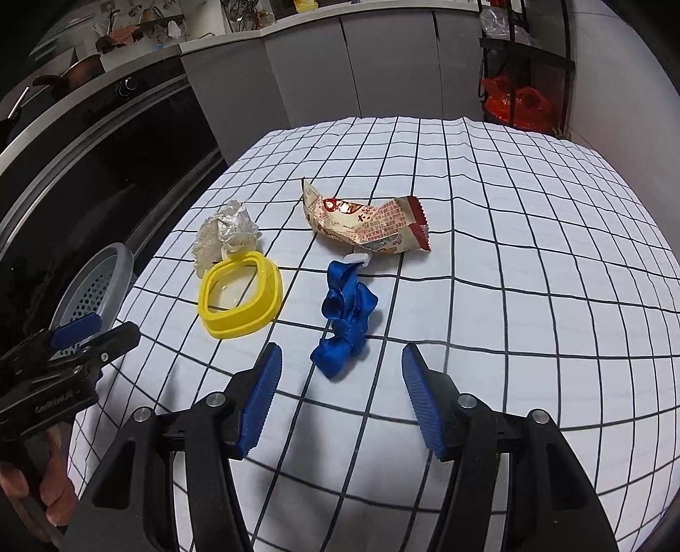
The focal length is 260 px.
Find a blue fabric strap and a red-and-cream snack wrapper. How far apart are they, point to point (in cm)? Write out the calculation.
Blue fabric strap: pixel (348, 303), depth ~ 15.2 cm
Red-and-cream snack wrapper: pixel (395, 226), depth ~ 17.0 cm
Gap across the image ~ 6.0 cm
Depth gap = 17.0 - 15.2 = 1.8 cm
Total distance = sqrt(gap across the image**2 + depth gap**2) = sqrt(6.0**2 + 1.8**2) = 6.3 cm
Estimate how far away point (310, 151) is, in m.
0.345
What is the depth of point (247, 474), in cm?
11.7
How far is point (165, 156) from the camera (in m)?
0.511
